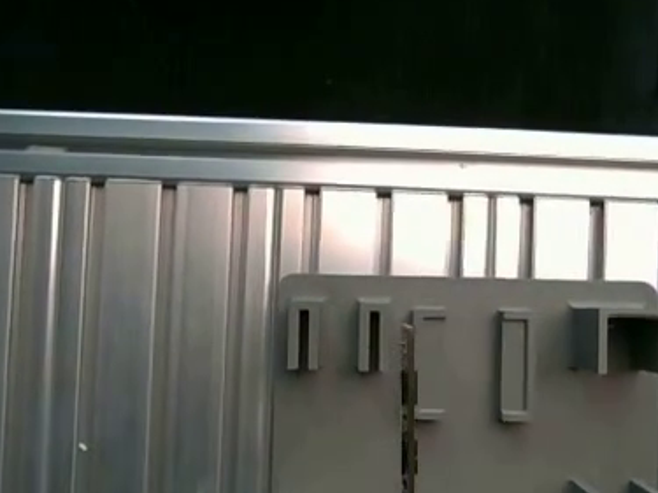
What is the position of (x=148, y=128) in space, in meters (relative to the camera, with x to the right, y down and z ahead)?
(-0.099, -0.064, 0.391)

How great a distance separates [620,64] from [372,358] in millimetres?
1017

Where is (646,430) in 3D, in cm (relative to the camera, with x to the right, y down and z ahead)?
(17.3, 10.0, 36.4)

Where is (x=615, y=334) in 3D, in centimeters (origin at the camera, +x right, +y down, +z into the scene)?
(15.6, 4.8, 37.0)

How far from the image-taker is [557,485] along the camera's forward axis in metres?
0.363

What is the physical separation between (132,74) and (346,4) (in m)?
0.383

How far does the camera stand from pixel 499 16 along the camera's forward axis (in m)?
1.193

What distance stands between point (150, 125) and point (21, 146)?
0.246 feet

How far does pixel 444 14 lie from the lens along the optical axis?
1.197 meters

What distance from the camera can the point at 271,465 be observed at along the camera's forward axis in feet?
1.220

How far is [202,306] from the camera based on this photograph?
0.383m

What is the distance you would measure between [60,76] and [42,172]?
0.905m

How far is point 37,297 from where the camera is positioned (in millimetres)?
386

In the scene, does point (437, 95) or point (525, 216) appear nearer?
point (525, 216)

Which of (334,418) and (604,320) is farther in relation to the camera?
(334,418)

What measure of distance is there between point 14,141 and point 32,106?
2.944 ft

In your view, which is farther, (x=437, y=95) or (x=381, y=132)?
(x=437, y=95)

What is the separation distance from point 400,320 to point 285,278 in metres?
0.066

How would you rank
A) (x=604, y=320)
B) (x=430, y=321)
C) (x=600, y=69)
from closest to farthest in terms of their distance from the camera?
(x=604, y=320), (x=430, y=321), (x=600, y=69)

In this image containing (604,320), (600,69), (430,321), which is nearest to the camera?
(604,320)

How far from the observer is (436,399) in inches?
14.25

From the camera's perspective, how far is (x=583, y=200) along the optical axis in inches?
15.06

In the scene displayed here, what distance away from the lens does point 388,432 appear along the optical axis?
14.48 inches
